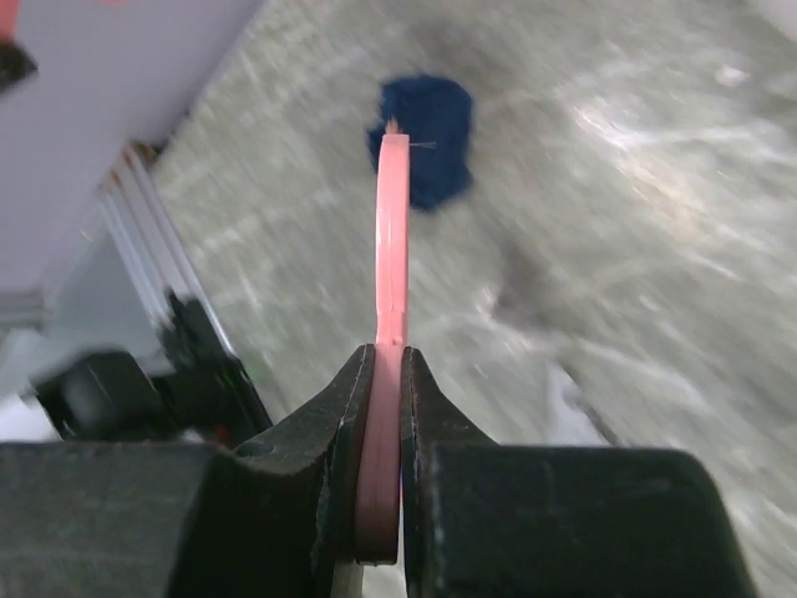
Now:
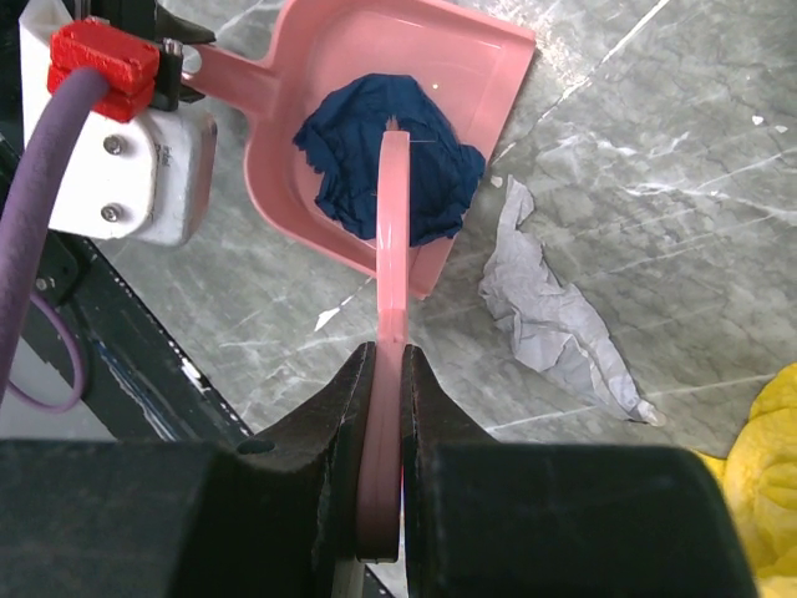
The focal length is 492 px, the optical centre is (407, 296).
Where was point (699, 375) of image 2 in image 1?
out of view
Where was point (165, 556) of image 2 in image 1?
on the gripper
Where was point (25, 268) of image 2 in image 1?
moved
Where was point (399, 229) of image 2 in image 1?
moved
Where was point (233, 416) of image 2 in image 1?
out of view
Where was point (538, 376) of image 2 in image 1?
out of view
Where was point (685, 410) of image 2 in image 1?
out of view
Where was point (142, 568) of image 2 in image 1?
on the gripper
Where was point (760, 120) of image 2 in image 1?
out of view
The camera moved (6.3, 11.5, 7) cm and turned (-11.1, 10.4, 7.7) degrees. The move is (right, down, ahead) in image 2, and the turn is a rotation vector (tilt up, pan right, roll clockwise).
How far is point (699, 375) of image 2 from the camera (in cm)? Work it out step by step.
Same point in image 1: out of view, so can't triangulate
Estimated depth ≈ 25.9 cm
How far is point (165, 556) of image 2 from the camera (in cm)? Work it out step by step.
Same point in image 1: it moves with the camera, so can't triangulate
Estimated depth ≈ 2.9 cm
